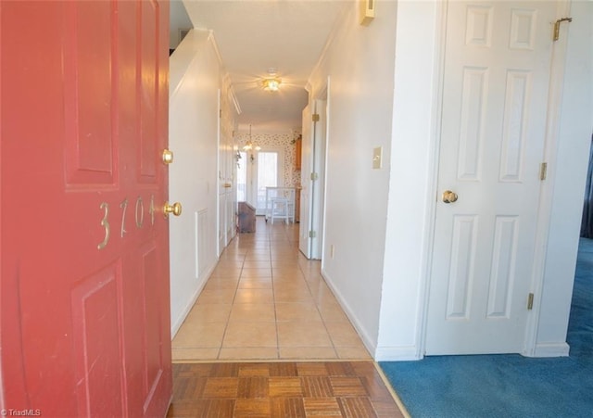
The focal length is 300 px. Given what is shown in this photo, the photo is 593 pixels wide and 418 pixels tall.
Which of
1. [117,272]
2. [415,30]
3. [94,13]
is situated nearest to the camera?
[94,13]

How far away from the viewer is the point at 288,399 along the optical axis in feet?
4.35

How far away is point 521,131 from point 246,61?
282 cm

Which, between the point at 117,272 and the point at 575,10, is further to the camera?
the point at 575,10

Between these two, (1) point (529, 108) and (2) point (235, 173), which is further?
(2) point (235, 173)

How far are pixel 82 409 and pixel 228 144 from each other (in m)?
3.91

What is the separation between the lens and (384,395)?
136 centimetres

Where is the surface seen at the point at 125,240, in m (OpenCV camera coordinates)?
(-0.47, 0.09, 0.81)

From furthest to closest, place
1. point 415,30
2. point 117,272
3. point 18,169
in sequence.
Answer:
point 415,30 > point 117,272 > point 18,169

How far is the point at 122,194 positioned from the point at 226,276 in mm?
2286

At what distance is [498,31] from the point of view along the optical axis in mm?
1503

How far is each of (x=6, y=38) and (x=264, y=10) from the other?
2.32 m

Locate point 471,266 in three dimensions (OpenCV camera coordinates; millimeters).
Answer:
(954, 314, 1629)

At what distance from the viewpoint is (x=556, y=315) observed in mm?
1681

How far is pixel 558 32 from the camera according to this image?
1517 mm

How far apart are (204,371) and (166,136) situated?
1.15m

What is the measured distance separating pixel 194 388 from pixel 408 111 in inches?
65.8

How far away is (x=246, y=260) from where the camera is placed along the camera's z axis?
139 inches

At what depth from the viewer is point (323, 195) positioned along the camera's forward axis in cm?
344

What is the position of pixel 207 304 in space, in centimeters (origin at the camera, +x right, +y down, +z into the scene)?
(-68, 73, 228)

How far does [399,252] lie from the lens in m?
1.56

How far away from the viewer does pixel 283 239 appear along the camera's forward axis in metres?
4.97

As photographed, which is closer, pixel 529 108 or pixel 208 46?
pixel 529 108
